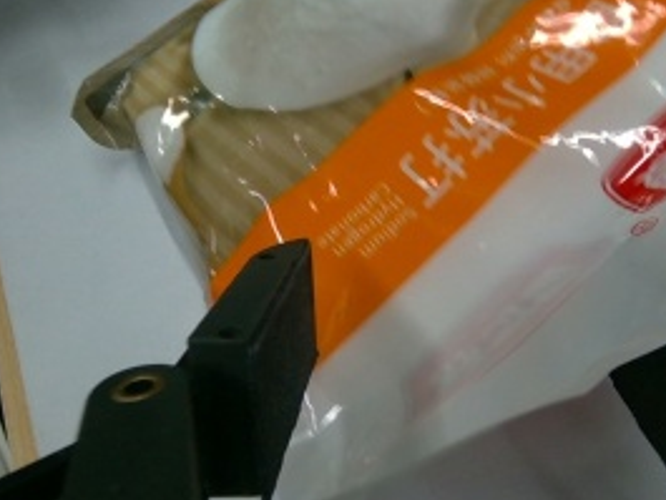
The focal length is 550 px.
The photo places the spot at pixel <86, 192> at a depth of 20.4 cm.
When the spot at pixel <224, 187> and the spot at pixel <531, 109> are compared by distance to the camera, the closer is the spot at pixel <531, 109>.
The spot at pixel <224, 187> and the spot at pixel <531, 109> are 7.6 cm apart.
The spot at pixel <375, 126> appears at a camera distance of 12.7 cm.
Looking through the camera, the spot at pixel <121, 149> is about 21.0 cm away.
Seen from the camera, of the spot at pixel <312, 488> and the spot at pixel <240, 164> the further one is the spot at pixel <240, 164>.
